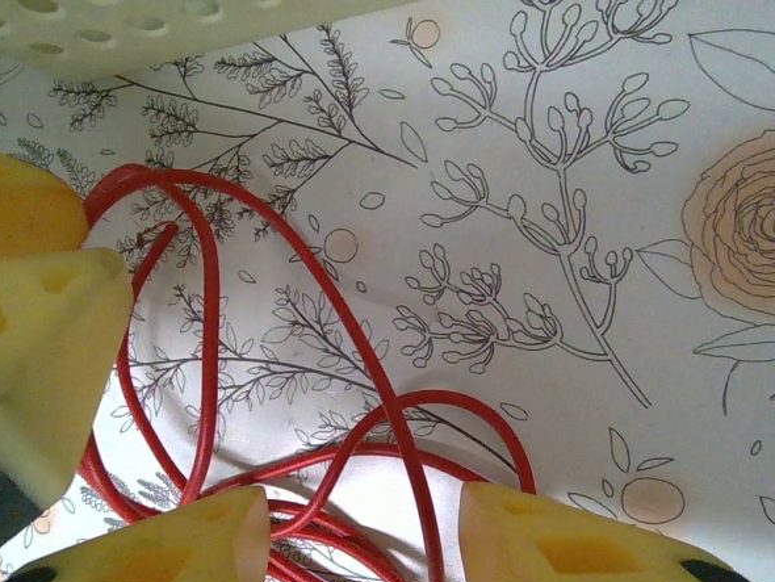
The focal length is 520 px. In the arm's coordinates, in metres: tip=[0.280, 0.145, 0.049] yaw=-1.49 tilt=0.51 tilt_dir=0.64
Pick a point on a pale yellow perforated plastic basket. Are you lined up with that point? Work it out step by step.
Pale yellow perforated plastic basket: pixel (79, 40)
Where the gripper would land: (394, 470)
Gap right in the picture: about -0.071 m
Gap up in the picture: about 0.102 m
Picture right, in the arm's axes = (cos(yaw), sin(yaw)) = (cos(-1.49), sin(-1.49)) = (0.081, -0.997)
Picture up, in the arm's axes = (-sin(yaw), cos(yaw)) = (0.997, 0.081)
Move = gap right * picture right + gap up * picture up = -0.071 * (0.081, -0.997) + 0.102 * (0.997, 0.081) = (0.096, 0.079) m
Target = tip + move = (0.280, 0.145) + (0.096, 0.079) = (0.376, 0.224) m
Distance to move = sqrt(0.096^2 + 0.079^2) = 0.124 m
Lined up (within 0.02 m)? 0.124 >= 0.02, so no
